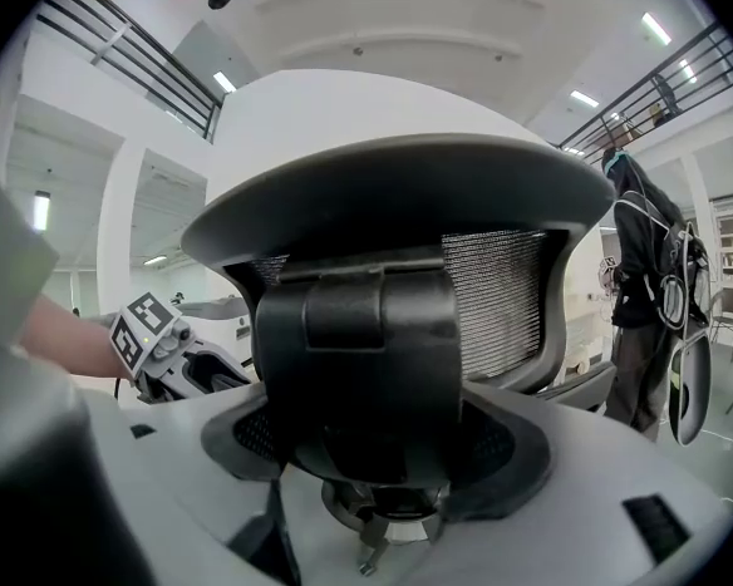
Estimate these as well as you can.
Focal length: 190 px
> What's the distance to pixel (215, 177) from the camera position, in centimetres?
Approximately 146 centimetres
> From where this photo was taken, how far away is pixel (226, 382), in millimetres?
Approximately 225 millimetres
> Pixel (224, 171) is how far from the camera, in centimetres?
Approximately 143 centimetres
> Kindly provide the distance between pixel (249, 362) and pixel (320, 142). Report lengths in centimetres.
Approximately 172 centimetres
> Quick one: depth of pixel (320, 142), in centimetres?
Approximately 127 centimetres
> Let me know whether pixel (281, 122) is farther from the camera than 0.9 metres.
Yes
